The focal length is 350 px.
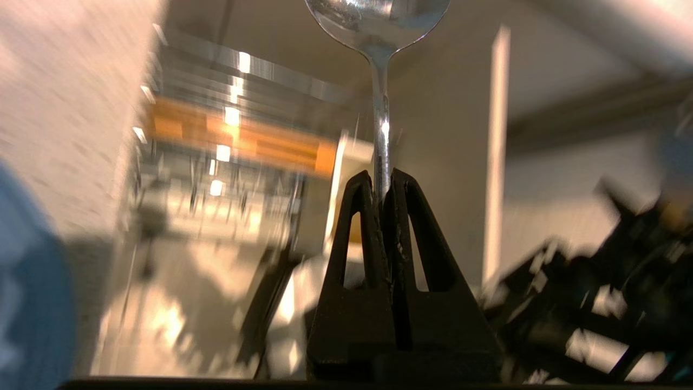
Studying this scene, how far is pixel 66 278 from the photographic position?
5.81 inches

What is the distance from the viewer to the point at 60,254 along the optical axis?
146 mm

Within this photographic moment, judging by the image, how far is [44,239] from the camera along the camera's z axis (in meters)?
0.144

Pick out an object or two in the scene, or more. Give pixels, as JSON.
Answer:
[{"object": "spoon", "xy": [379, 32]}]
